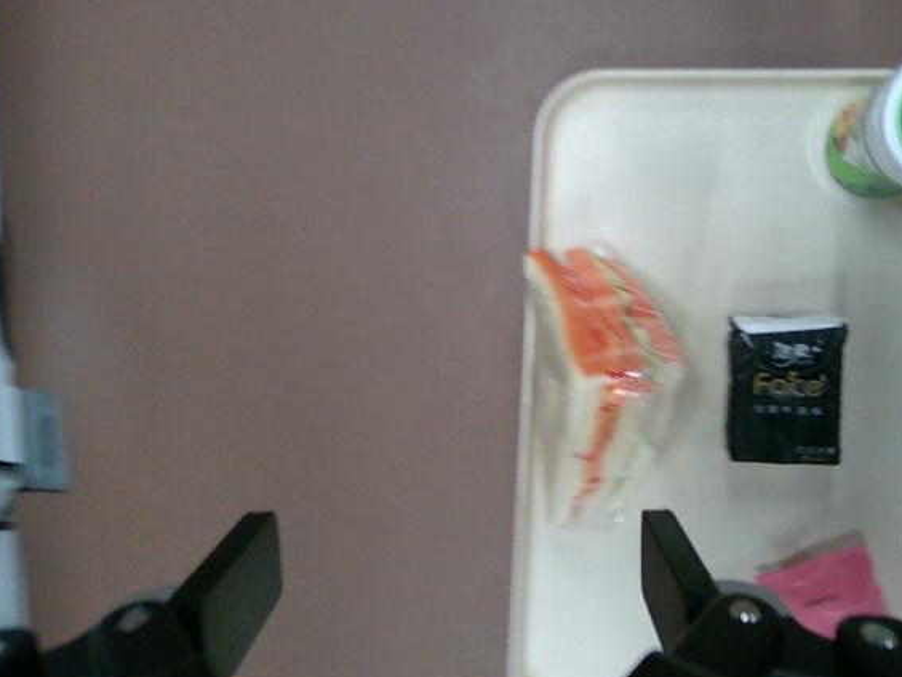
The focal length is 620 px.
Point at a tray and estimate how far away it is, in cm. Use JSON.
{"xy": [691, 172], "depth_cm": 32.3}
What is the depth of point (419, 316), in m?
0.366
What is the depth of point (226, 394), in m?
0.401
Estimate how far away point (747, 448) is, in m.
0.307
